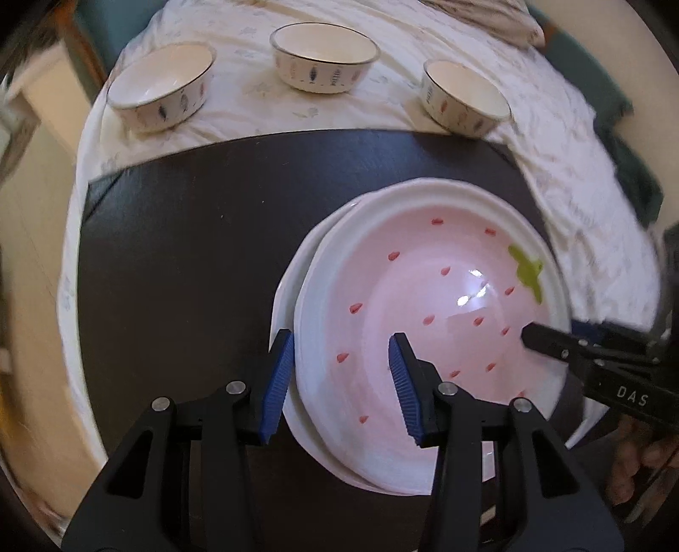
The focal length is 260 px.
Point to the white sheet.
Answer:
(573, 178)

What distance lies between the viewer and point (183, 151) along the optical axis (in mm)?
178

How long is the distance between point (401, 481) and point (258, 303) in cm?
13.6

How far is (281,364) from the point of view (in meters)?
0.093

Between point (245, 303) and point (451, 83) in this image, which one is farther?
point (451, 83)

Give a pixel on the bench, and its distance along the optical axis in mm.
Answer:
[191,238], 163 mm

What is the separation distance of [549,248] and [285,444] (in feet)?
1.073

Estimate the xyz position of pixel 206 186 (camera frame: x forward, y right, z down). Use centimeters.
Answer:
(17.4, -10.4, -6.7)

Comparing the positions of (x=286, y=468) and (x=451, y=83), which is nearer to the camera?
(x=286, y=468)

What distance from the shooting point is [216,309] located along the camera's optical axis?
155 mm

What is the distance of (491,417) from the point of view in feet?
0.210

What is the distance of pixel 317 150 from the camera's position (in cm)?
20.2

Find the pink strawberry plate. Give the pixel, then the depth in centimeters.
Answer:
[429, 306], 16.0 centimeters

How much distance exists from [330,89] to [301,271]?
19.8 cm

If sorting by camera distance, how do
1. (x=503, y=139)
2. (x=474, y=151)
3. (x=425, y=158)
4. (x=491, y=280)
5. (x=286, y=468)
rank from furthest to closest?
(x=503, y=139)
(x=474, y=151)
(x=425, y=158)
(x=491, y=280)
(x=286, y=468)

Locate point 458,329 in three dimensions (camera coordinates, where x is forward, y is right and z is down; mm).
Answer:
(160, 78, 38)

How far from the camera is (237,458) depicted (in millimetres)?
49

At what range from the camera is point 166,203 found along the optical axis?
0.164 metres

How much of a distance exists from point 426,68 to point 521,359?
0.965 ft

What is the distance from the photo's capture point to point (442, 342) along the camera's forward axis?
156mm
